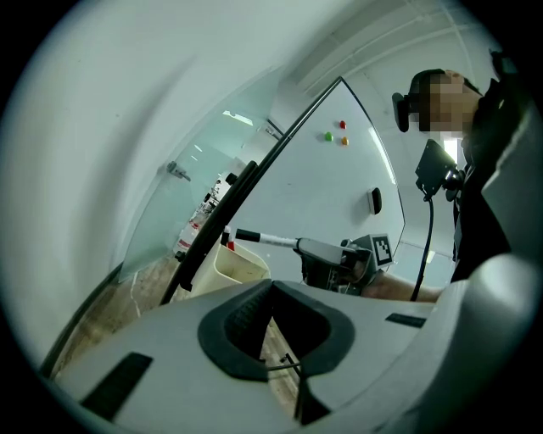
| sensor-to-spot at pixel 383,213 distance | 56.0 centimetres |
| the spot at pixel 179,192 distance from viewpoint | 93.3 centimetres |
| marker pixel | 265,240 |
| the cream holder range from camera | 23.6 centimetres |
